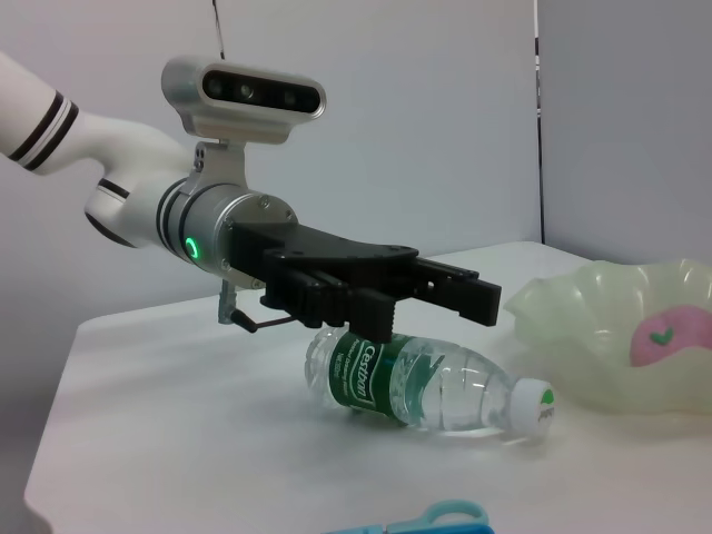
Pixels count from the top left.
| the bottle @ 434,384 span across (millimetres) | 58 |
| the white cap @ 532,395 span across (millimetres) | 28 |
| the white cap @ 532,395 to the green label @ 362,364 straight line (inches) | 4.6 |
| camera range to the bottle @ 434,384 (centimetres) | 43.4 |
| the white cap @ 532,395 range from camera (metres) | 0.409 |
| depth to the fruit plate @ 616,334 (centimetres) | 56.5 |
